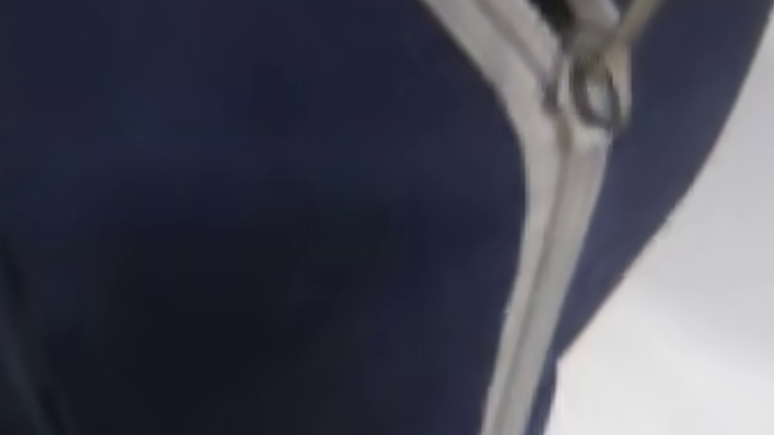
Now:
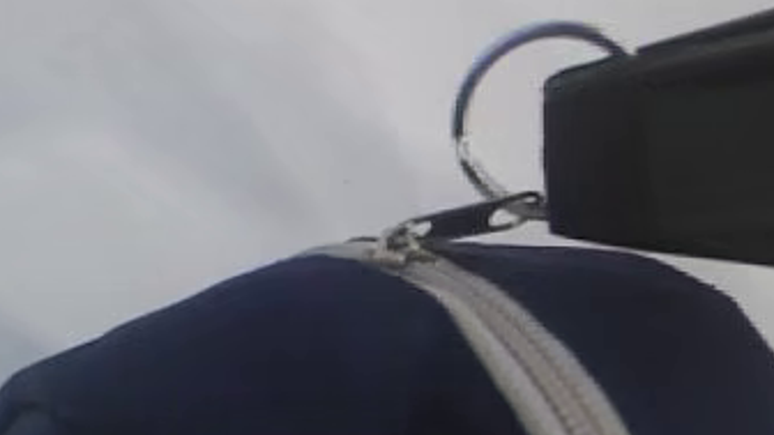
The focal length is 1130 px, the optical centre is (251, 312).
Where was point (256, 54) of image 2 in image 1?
out of view
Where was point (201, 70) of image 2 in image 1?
out of view
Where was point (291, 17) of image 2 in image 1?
out of view
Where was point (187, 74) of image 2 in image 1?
out of view
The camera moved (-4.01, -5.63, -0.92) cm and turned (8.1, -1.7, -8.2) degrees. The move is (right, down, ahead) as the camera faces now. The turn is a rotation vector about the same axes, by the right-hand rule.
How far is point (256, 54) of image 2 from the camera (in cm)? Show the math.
In image 1: out of view, so can't triangulate
Depth ≈ 46.6 cm
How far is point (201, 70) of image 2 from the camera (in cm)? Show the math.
In image 1: out of view, so can't triangulate
Depth ≈ 45.3 cm
